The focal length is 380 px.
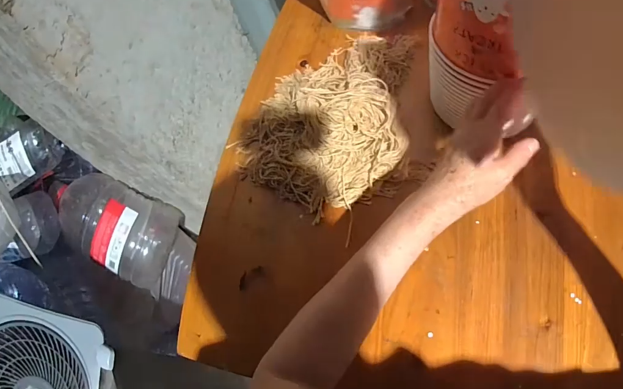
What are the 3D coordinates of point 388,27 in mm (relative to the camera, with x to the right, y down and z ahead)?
(122, -287, 592)

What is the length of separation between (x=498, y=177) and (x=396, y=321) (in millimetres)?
207

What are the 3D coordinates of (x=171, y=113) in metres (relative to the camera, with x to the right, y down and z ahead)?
(-0.328, -0.178, 0.808)

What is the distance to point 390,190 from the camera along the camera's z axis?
48.1 centimetres

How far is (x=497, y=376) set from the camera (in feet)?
1.155

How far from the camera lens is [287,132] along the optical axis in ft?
1.732

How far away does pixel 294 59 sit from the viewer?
2.047 feet

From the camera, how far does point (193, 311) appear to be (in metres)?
0.489

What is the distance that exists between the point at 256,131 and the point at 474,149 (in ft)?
1.135

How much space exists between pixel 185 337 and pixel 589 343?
51.9 centimetres

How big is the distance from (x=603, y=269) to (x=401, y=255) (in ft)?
0.960

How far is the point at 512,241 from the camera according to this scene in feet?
1.349

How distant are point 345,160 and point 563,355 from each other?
371 millimetres

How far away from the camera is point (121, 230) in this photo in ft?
2.768

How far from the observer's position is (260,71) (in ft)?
2.046

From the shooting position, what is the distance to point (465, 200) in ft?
1.035

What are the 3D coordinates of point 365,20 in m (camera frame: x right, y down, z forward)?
(0.079, -0.293, 0.581)

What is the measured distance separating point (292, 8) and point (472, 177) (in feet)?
1.802
